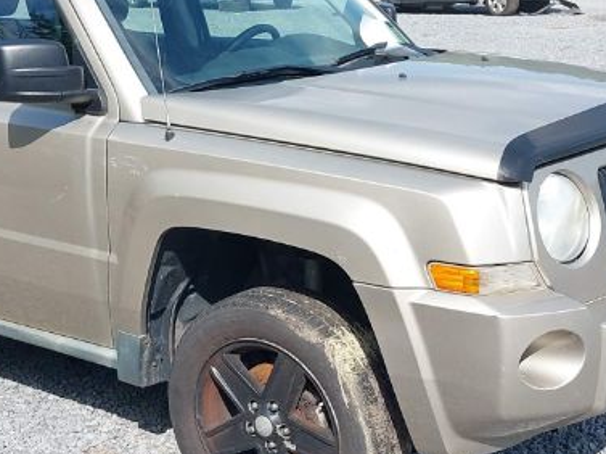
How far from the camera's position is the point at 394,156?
3493 millimetres

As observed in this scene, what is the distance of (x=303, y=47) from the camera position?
15.0ft

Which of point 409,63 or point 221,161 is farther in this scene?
point 409,63

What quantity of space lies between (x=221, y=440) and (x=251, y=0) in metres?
1.75

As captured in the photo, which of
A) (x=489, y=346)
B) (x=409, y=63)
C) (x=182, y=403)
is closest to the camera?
(x=489, y=346)

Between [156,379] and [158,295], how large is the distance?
1.00 ft

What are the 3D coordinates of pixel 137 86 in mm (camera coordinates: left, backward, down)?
(550, -4003, -468)

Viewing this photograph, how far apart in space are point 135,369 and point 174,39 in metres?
1.16

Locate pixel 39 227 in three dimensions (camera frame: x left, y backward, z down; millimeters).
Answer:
(928, -4207, 3)

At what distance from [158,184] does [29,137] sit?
63 cm

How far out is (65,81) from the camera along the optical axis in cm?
386

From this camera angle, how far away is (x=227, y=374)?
12.6ft

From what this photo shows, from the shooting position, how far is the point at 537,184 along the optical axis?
342cm

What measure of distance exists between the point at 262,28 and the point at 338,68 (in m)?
0.33

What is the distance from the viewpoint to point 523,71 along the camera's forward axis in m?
4.56

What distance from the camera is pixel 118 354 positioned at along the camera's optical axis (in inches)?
162

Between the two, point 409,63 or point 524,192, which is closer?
point 524,192

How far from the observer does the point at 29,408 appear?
15.9ft

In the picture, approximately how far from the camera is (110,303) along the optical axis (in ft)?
13.5

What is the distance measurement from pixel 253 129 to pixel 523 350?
1.07m

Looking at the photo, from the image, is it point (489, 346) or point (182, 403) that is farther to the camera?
point (182, 403)

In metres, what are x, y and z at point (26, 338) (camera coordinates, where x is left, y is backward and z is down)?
(1.03, -4.46, 0.42)

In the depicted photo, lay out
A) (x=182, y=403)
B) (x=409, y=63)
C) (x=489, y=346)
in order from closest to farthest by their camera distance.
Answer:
(x=489, y=346) < (x=182, y=403) < (x=409, y=63)
